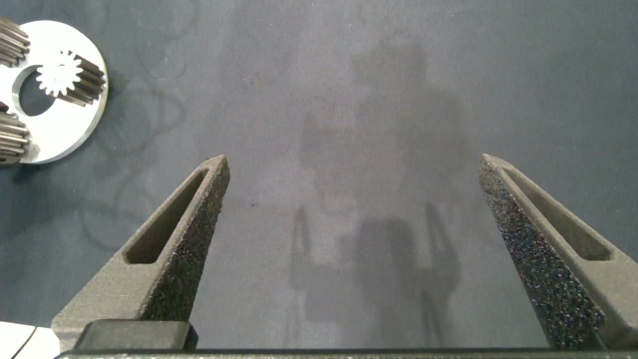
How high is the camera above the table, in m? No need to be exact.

The camera is at 0.27 m.

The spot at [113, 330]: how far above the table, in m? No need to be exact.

It's 0.21 m up.

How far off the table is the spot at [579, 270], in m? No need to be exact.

It's 0.18 m up.

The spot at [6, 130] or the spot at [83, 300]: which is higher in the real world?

The spot at [83, 300] is higher.

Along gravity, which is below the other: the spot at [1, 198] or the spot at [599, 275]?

The spot at [1, 198] is lower.

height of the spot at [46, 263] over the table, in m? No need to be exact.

Its height is 0.00 m.

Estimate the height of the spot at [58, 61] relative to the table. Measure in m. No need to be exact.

Its height is 0.04 m.

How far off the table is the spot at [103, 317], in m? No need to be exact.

It's 0.21 m up.

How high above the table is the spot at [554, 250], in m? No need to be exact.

It's 0.18 m up.

